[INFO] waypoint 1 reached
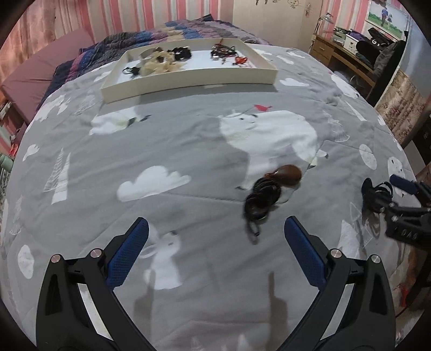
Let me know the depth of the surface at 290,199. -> 16.5 cm.
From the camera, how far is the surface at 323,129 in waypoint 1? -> 22.8 cm.
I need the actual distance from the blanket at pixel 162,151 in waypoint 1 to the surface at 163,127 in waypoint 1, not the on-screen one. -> 4.2 cm.
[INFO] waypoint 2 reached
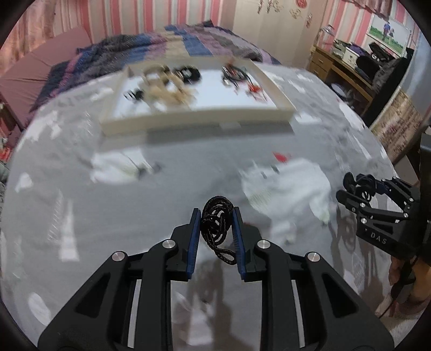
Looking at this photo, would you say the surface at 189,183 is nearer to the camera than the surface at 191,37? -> Yes.
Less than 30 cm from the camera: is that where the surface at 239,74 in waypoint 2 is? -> No.
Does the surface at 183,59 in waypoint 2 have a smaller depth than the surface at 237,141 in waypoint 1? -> No.
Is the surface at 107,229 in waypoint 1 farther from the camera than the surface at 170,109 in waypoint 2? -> No.
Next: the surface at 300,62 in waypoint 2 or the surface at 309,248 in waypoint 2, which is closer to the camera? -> The surface at 309,248 in waypoint 2.
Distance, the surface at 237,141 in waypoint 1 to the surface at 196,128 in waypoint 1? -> 5.4 cm.
